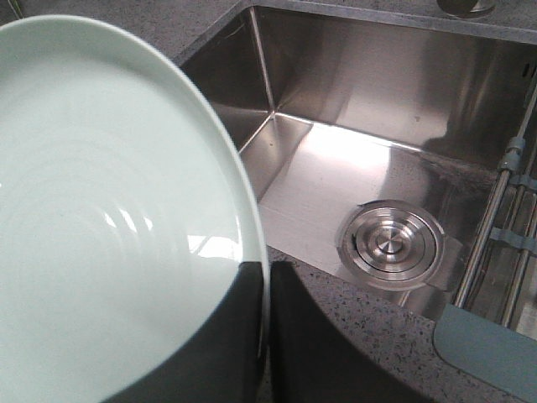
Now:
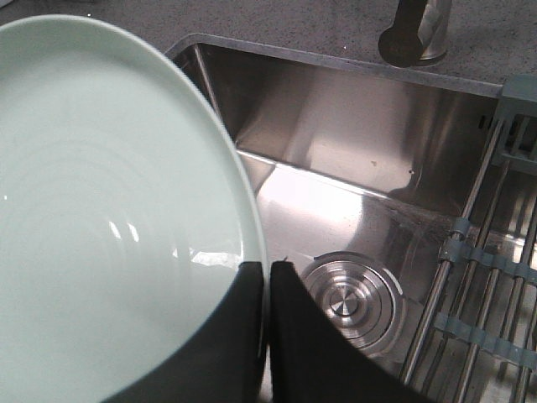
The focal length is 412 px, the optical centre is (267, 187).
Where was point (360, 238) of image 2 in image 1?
[402, 189]
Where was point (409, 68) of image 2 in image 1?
[461, 20]
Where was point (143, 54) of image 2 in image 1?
moved
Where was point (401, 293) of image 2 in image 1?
[443, 233]
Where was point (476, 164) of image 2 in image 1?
[516, 112]
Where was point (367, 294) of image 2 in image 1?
[411, 235]
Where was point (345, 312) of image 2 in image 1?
[390, 250]
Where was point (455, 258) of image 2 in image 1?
[515, 168]
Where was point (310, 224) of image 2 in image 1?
[353, 177]
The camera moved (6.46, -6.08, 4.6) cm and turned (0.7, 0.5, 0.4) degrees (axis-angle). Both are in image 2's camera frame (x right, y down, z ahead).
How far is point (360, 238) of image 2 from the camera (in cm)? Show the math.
Same point in image 1: (402, 189)
Lens distortion: small
With the camera's turn undone = (402, 189) rotated by (-0.7, -0.5, -0.4) degrees = (398, 193)
Shift in y = 193 − 238 = -45 px
Pixels from centre = 193 − 187 = 6 px
Depth = (focal length × move down − pixels from centre × move ahead) ÷ shift = (412 × (-6.08) − 6 × 4.6) ÷ (-45) = (-2504.96 − 27.6) ÷ (-45) = -2532.56 ÷ (-45) = 56.3 cm
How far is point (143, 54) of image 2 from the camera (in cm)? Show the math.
Same point in image 1: it moved, so can't triangulate
Depth by eye ≈ 15.7 cm
